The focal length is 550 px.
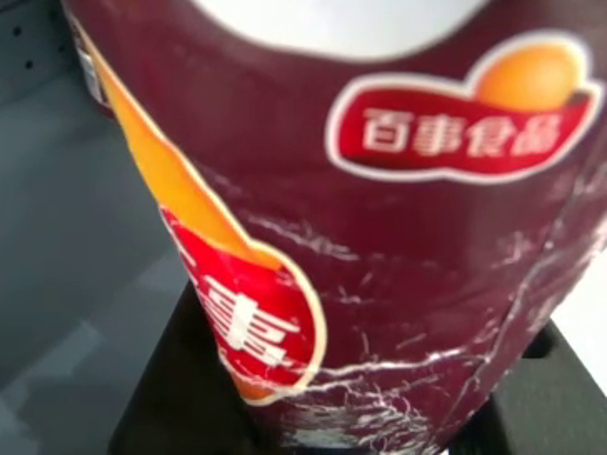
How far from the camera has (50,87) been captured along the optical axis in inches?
13.70

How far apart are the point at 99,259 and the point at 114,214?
0.096 ft

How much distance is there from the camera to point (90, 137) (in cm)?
32.6

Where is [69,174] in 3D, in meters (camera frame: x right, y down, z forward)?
(-0.131, -0.030, 0.307)

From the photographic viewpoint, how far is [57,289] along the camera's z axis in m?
0.26

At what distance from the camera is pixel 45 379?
0.24 meters

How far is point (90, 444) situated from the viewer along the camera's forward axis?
0.22 m

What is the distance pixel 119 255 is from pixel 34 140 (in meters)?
0.10

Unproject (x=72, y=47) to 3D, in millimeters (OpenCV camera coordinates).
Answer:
(-149, -117, 353)

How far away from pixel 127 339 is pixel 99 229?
6.7cm

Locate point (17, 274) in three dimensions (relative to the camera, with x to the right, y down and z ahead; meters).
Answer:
(-0.139, 0.023, 0.265)

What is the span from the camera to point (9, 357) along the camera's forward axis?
0.24 metres

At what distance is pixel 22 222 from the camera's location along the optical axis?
11.15 inches

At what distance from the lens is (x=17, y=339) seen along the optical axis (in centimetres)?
24.6

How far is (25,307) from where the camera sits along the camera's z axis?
10.06 inches

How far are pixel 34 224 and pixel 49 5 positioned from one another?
137 mm

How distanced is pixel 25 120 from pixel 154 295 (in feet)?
0.48

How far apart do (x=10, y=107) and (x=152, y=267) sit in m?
0.15
